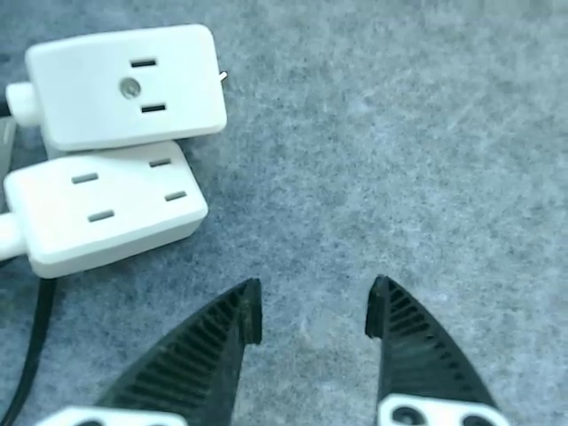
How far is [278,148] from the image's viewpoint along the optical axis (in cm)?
16.7

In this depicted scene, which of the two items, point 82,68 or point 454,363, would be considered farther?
point 82,68

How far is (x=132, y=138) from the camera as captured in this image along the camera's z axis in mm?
124

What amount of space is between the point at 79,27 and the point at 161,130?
3.06 inches

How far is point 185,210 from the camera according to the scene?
0.129m

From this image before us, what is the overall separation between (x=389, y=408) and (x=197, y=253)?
0.102 meters

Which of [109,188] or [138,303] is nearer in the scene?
[109,188]

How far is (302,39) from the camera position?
0.170m

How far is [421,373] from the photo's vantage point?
0.291ft

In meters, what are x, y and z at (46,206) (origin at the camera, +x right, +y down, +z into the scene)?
(-0.071, -0.002, 0.115)

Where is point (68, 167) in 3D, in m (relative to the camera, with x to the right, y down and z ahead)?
(-0.067, -0.014, 0.120)

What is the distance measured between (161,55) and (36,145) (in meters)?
0.074

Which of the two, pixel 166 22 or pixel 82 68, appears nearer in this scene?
pixel 82 68

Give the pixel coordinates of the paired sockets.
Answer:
(102, 209)

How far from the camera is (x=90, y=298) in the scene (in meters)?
0.154

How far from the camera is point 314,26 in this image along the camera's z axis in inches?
6.72

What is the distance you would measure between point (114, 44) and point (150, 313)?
9.6 cm

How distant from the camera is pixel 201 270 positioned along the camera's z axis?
6.26 inches
